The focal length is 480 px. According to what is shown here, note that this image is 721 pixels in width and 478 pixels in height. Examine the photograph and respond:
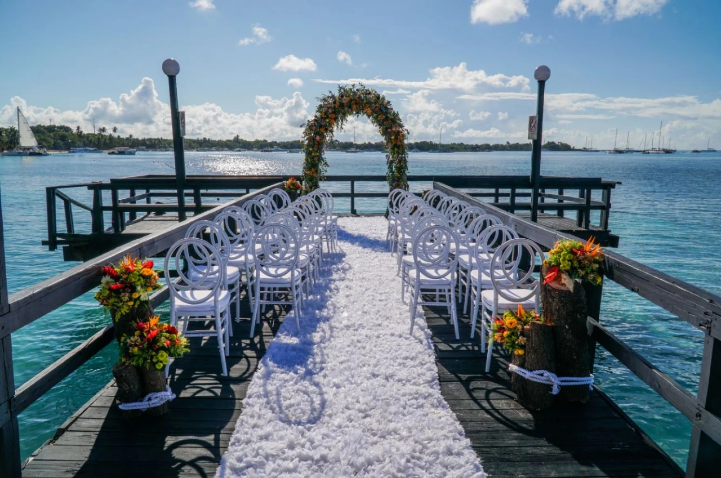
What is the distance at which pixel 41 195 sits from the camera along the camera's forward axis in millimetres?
35781

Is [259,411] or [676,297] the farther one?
[259,411]

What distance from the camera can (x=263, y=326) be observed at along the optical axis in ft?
16.1

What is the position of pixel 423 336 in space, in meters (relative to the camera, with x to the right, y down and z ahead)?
(0.60, 0.93, 4.54)

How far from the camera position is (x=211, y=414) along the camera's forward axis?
3.19m

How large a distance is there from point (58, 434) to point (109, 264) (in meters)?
1.09

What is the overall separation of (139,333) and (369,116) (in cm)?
843

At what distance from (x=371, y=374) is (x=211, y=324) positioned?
209 centimetres

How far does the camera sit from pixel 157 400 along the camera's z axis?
3.10m

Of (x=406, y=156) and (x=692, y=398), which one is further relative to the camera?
(x=406, y=156)

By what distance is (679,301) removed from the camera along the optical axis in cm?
247

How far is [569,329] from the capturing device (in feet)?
10.4

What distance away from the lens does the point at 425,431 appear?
2951 millimetres

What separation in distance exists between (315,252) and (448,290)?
1785 millimetres

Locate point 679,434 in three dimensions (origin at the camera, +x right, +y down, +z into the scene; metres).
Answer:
(3.73, 2.29, 5.58)

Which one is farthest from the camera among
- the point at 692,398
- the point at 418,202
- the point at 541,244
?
the point at 418,202

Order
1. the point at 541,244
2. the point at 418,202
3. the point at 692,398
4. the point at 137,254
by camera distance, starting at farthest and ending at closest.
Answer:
the point at 418,202 > the point at 541,244 > the point at 137,254 > the point at 692,398

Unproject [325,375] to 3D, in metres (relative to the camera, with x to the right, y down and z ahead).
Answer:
(-0.27, 1.06, 3.73)

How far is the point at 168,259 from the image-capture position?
12.1 ft

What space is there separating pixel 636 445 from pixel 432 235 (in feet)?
15.2

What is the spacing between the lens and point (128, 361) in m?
3.04

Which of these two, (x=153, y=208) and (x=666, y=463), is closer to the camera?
(x=666, y=463)

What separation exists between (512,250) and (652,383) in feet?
4.84
